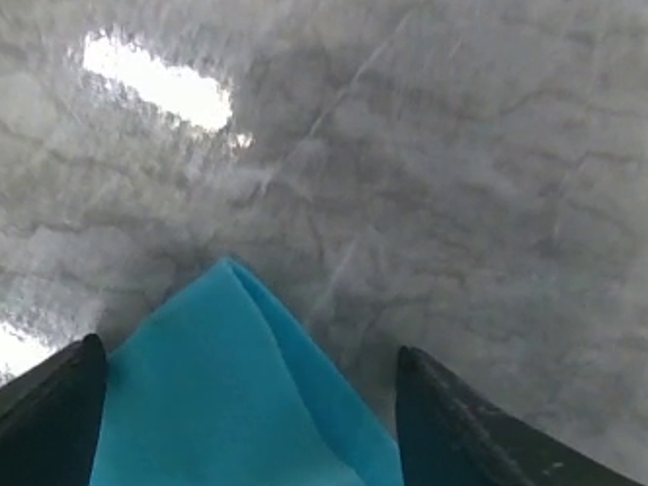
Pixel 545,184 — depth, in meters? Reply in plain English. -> From the viewpoint of this photo, pixel 545,184 is 0.148 meters away.
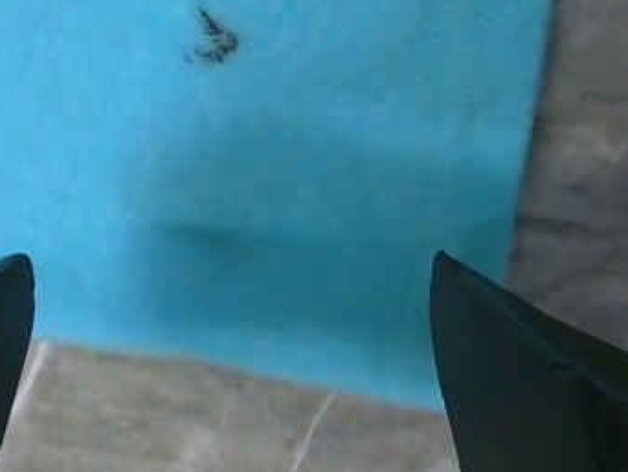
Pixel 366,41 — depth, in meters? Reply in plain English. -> From the viewpoint of this photo, pixel 366,41 is 0.150 meters away.
